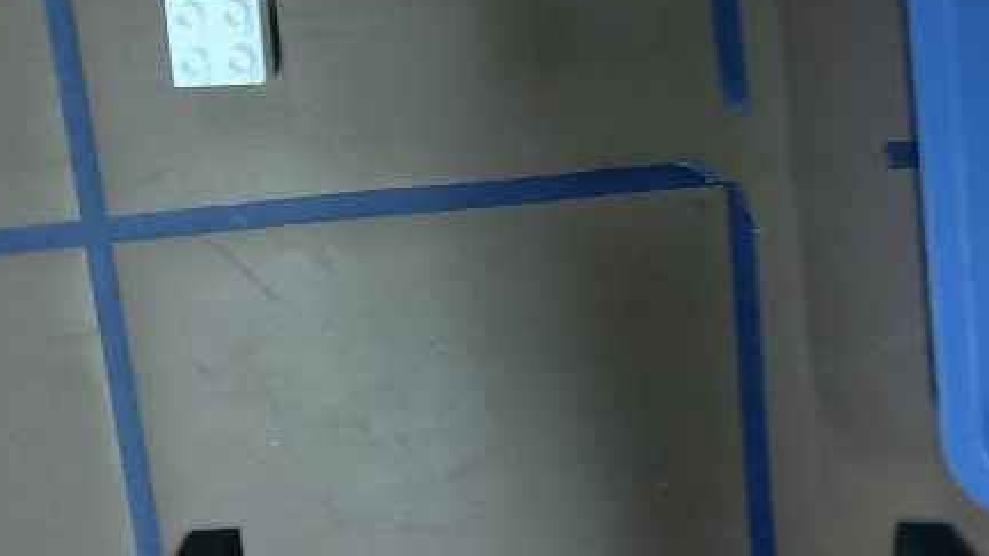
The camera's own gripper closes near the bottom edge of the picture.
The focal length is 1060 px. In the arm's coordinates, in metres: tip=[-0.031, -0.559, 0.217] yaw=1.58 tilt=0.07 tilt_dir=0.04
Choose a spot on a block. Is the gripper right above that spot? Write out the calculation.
Block: at (218, 33)
Spot straight below the gripper: (524, 206)
Error right in the picture ≈ -0.104 m
Error up in the picture ≈ 0.064 m
Picture right, in the arm's axes = (cos(yaw), sin(yaw)) = (cos(1.58), sin(1.58)) = (-0.009, 1.000)
Picture up, in the arm's axes = (-sin(yaw), cos(yaw)) = (-1.000, -0.009)
Move = error right × picture right + error up × picture up = -0.104 × (-0.009, 1.000) + 0.064 × (-1.000, -0.009) = (-0.063, -0.105) m
Goal = tip + move = (-0.031, -0.559) + (-0.063, -0.105) = (-0.094, -0.664) m
Distance to move = √((-0.063)² + (-0.105)²) = 0.122 m
Lined up (within 0.02 m)? 0.122 ≥ 0.02, so no
